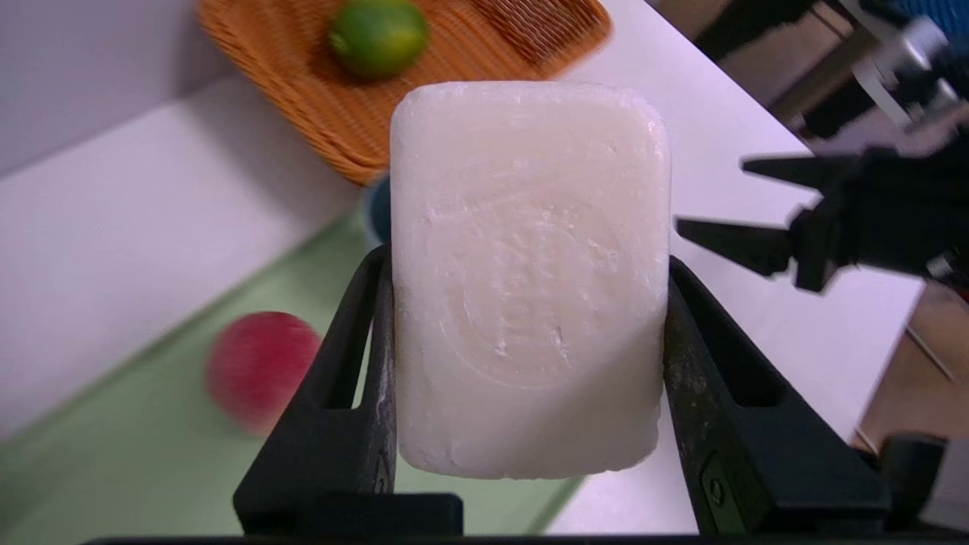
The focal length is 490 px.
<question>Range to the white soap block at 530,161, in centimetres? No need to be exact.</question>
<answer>11 cm.</answer>
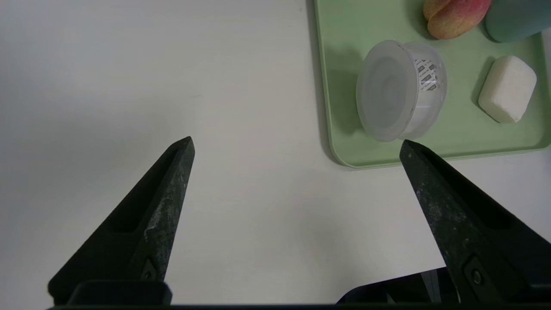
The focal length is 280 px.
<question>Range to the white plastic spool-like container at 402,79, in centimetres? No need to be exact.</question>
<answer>27 cm.</answer>
